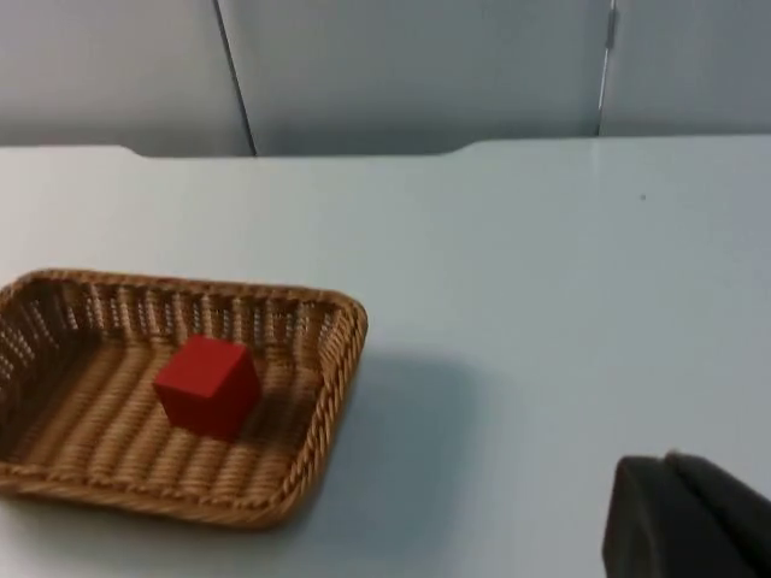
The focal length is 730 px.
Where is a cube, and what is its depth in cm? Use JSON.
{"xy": [207, 383], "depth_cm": 50.4}
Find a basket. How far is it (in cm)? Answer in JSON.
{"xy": [343, 349], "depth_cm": 50.1}
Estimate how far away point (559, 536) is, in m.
0.46
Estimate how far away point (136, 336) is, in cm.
60.1
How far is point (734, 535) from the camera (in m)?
0.10
